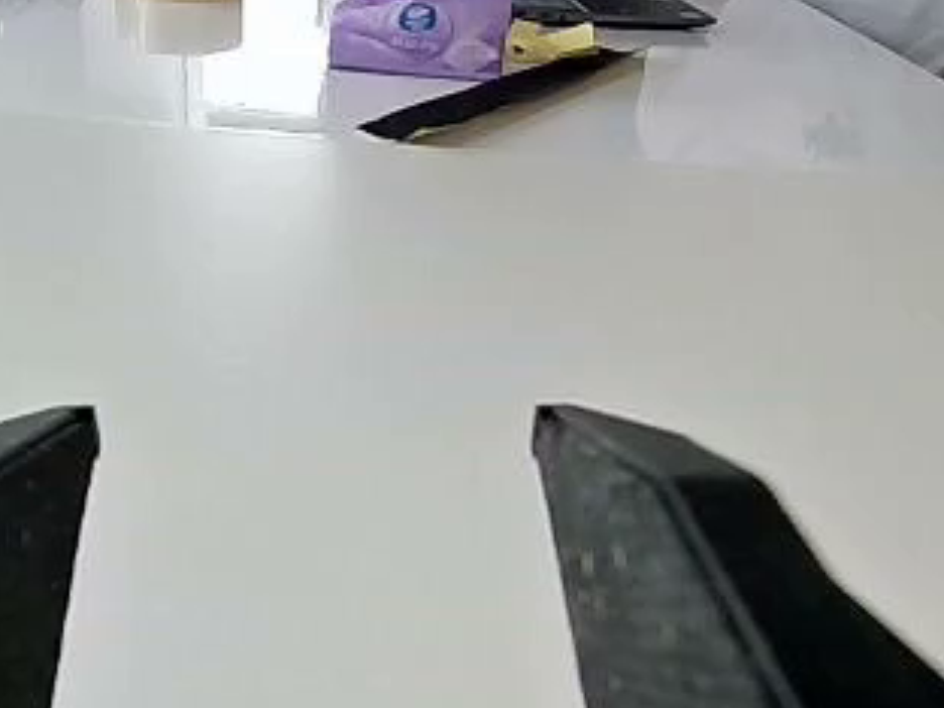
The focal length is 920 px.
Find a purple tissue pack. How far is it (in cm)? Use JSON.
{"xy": [431, 13], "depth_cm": 58.0}
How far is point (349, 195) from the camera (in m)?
0.424
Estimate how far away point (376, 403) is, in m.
0.288
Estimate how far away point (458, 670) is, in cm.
20.3
